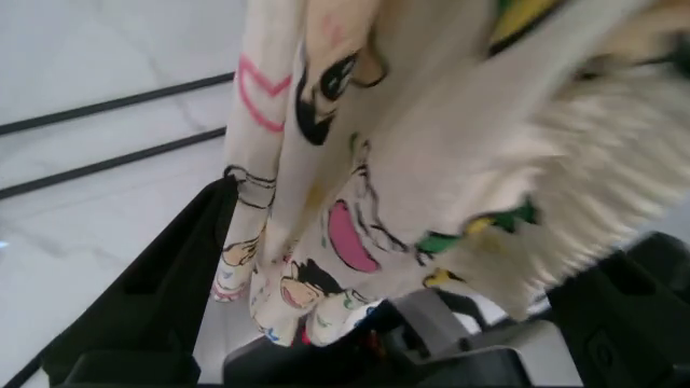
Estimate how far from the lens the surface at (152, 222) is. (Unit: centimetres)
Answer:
Depth: 75.0 cm.
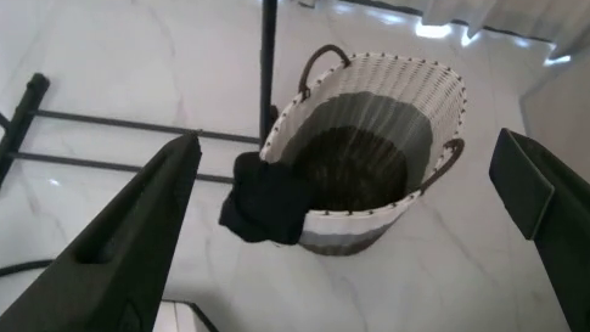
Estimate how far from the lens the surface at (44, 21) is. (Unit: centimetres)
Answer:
Depth: 134.7 cm.
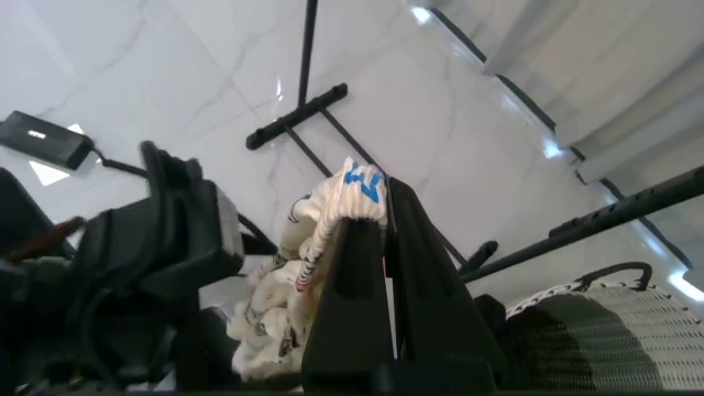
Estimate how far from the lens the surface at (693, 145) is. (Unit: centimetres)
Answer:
Depth: 103.5 cm.
